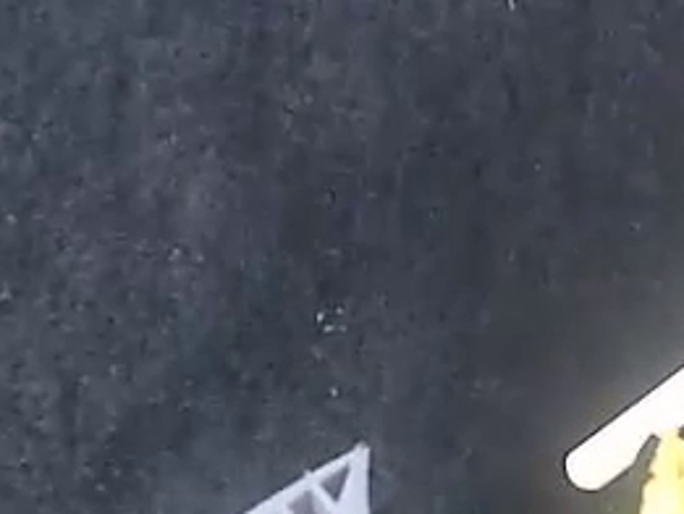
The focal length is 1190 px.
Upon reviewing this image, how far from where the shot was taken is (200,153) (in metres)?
0.151

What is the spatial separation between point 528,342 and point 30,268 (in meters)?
0.061

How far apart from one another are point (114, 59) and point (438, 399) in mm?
58

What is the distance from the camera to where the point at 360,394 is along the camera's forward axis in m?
0.148

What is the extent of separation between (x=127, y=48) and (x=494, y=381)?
2.39 inches

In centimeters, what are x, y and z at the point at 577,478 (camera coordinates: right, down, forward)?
(2.9, 2.8, 14.5)

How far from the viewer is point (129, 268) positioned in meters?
0.151

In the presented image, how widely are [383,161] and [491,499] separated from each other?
0.044 metres

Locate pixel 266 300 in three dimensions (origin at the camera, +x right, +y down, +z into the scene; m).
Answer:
(-0.009, 0.005, 0.149)

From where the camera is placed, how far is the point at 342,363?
14.8 centimetres

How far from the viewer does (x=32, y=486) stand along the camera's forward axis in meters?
0.151

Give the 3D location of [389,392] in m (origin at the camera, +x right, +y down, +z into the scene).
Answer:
(0.006, 0.017, 0.148)

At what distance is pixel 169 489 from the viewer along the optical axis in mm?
150

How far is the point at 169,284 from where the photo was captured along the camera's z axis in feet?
0.493

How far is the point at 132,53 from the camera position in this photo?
0.152 m

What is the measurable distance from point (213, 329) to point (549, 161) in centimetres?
4.6

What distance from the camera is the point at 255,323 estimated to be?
14.9 centimetres

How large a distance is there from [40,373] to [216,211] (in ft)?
0.095
